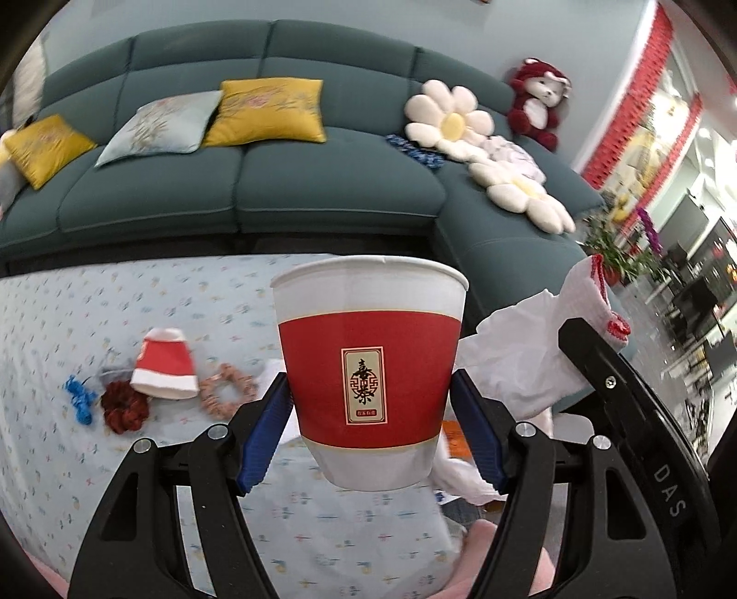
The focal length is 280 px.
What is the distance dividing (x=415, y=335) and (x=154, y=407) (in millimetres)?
359

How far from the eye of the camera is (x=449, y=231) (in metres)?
0.892

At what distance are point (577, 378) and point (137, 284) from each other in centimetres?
55.6

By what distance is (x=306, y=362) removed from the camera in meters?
0.100

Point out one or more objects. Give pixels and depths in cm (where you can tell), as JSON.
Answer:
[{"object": "pink scrunchie", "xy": [228, 390], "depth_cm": 31.7}, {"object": "blue cord", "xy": [78, 401]}, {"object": "dark red scrunchie", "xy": [124, 407]}, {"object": "flowered tablecloth", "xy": [115, 314]}]

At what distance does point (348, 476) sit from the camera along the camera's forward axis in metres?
0.096

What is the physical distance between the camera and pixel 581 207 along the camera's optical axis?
3.604 feet

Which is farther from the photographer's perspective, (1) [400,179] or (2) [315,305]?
(1) [400,179]

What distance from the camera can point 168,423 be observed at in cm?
26.1

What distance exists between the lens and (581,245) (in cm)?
144.9

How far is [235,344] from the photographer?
357mm

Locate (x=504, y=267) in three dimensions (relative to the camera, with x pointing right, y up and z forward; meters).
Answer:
(0.375, 0.091, 0.728)

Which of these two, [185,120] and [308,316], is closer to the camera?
[308,316]

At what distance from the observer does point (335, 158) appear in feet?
2.725

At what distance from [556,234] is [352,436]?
1.131 metres

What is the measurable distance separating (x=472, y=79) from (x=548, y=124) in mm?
618

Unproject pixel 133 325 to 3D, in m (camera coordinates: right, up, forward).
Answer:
(-0.358, -0.039, 0.318)

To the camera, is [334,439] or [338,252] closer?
[334,439]
